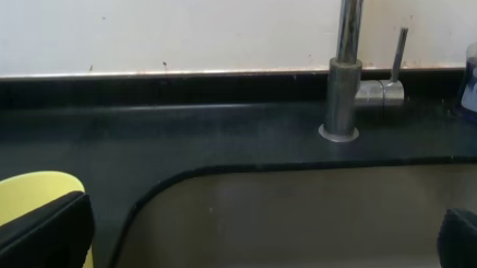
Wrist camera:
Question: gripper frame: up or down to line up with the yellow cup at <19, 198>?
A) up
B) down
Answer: B

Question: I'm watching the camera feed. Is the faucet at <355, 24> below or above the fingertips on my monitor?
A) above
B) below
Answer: A

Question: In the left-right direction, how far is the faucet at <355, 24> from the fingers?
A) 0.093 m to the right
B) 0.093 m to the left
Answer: A

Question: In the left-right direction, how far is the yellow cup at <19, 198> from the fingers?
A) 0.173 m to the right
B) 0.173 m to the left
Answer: B

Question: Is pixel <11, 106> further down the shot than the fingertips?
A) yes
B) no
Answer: B

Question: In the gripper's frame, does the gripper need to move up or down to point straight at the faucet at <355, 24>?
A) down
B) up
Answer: A

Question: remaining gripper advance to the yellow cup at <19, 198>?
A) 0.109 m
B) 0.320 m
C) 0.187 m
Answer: A

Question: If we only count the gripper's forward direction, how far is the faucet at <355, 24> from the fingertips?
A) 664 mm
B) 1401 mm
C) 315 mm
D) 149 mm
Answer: C

